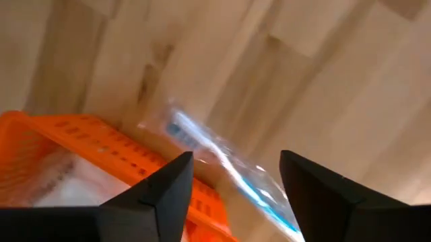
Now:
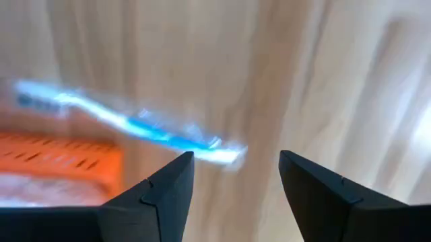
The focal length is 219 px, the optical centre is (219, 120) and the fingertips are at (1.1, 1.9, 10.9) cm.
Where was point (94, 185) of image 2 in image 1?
[213, 232]
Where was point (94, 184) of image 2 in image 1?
[213, 232]
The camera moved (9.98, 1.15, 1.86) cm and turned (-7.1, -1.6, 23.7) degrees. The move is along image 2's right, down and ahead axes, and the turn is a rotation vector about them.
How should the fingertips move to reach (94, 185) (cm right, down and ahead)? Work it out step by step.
Same point in image 1: (213, 232)
Lens distortion: small
Without the rotation = (213, 232) rotated by (7.1, 1.6, -23.7) degrees = (257, 193)
Disparity in x = 257 - 94 = 163 px
Pixels from centre = 257 - 219 = 38 px
Depth = (focal length * move right - pixels from centre * move ahead) / disparity = (219 * 9.98 - 38 * 1.86) / 163 = (2185.62 - 70.68) / 163 = 2114.94 / 163 = 13.0 cm
Right of the camera = (x - centre x) * depth / focal length = (94 - 219) * 13.0 / 219 = -7.4 cm
Down from the camera = (y - centre y) * depth / focal length = (185 - 120) * 13.0 / 219 = 3.9 cm
Offset = (right, down, depth) - fingertips = (-7.4, 3.9, 13.0) - (1.1, 1.9, 10.9) = (-8.5, 2.0, 2.1) cm
Would the fingertips close on that exact spot? no
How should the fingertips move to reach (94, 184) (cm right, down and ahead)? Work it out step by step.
Same point in image 1: (213, 232)
Lens distortion: small
Without the rotation = (213, 232) rotated by (7.1, 1.6, -23.7) degrees = (257, 193)
Disparity in x = 257 - 94 = 163 px
Pixels from centre = 257 - 219 = 38 px
Depth = (focal length * move right - pixels from centre * move ahead) / disparity = (219 * 9.98 - 38 * 1.86) / 163 = (2185.62 - 70.68) / 163 = 2114.94 / 163 = 13.0 cm
Right of the camera = (x - centre x) * depth / focal length = (94 - 219) * 13.0 / 219 = -7.4 cm
Down from the camera = (y - centre y) * depth / focal length = (184 - 120) * 13.0 / 219 = 3.8 cm
Offset = (right, down, depth) - fingertips = (-7.4, 3.8, 13.0) - (1.1, 1.9, 10.9) = (-8.5, 1.9, 2.1) cm
Would the fingertips close on that exact spot? no
